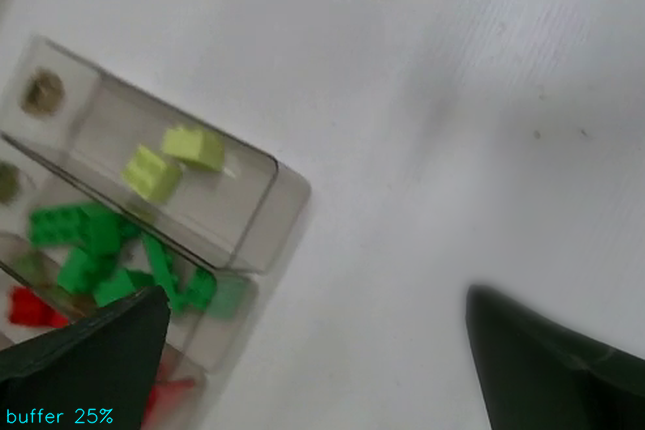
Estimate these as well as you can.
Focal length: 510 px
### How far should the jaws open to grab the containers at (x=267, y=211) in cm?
9.1 cm

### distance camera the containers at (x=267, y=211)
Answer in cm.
32.1 cm

